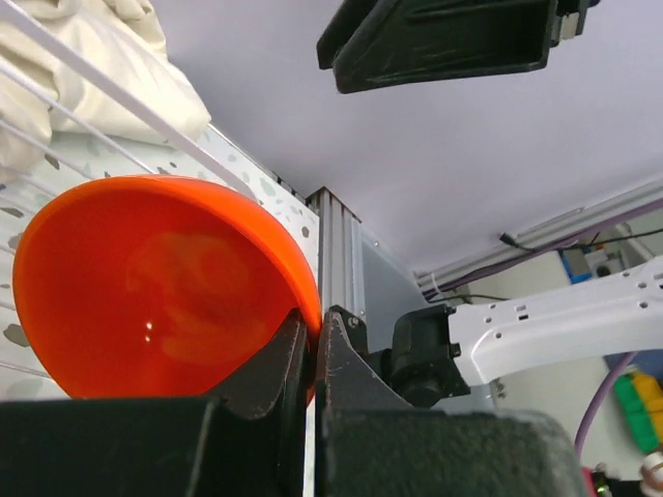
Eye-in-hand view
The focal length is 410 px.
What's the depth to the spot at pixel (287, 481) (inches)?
2.7 inches.
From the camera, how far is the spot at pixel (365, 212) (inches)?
26.2 inches.
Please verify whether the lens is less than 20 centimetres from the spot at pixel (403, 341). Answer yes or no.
No.
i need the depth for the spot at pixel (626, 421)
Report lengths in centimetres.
183.0 centimetres.
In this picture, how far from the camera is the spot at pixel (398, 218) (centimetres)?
67.5 centimetres.
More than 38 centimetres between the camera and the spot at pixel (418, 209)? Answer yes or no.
Yes.
